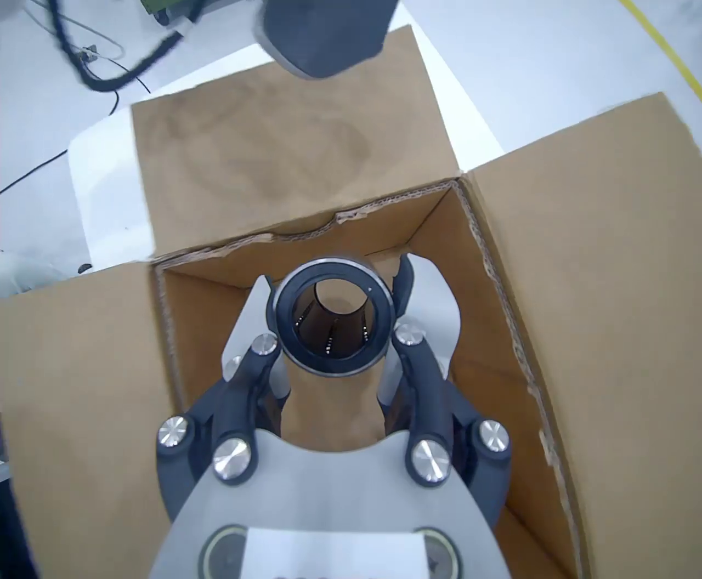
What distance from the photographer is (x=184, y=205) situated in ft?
0.596

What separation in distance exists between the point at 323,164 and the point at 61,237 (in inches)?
51.87

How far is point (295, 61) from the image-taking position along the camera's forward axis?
0.294 feet

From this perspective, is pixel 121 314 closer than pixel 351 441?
Yes

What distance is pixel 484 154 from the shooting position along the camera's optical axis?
1.098 feet

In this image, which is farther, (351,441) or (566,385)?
(351,441)

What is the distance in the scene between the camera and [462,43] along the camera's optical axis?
1.082 m

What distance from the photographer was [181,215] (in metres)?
0.182

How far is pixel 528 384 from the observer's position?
6.33 inches

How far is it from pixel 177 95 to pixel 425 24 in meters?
1.484

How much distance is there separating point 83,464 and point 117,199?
0.350 meters

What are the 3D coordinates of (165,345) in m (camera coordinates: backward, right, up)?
(-0.176, -0.121, -0.044)

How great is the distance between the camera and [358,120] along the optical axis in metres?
0.180

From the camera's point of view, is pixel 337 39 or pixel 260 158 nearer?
pixel 337 39

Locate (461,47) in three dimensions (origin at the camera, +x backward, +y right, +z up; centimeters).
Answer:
(-107.8, 53.8, 104.4)

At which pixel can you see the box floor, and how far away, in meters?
[329, 406], 0.308 meters

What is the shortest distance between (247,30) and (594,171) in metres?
1.475

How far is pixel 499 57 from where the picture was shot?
41.88 inches

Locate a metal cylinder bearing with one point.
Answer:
(334, 322)
